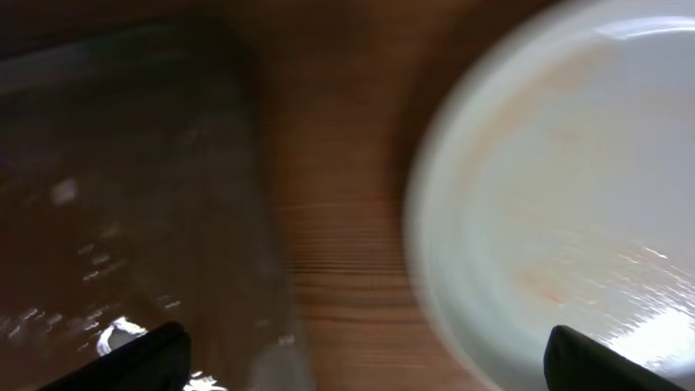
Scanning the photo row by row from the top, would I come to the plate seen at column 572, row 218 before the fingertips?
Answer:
Yes.
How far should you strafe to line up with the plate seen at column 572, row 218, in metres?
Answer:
About 0.09 m right.
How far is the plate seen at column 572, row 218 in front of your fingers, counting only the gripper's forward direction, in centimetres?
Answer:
About 8 cm, forward only.
